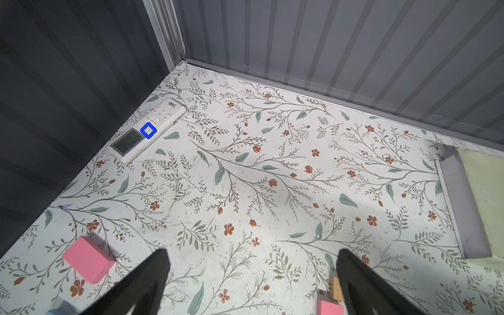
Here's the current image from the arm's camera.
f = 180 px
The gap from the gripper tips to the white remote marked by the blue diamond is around 33.2 centimetres.
